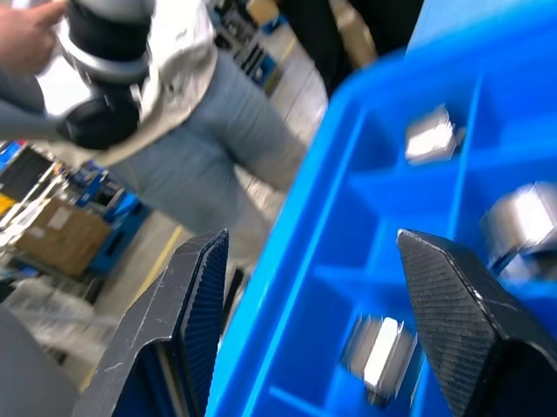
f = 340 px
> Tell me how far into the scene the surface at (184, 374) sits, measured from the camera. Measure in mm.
63
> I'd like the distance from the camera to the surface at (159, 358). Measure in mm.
61
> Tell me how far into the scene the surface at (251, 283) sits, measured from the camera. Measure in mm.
145
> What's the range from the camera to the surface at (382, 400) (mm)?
124
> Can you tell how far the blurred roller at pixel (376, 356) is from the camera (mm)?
124
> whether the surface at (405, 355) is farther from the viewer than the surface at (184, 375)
yes
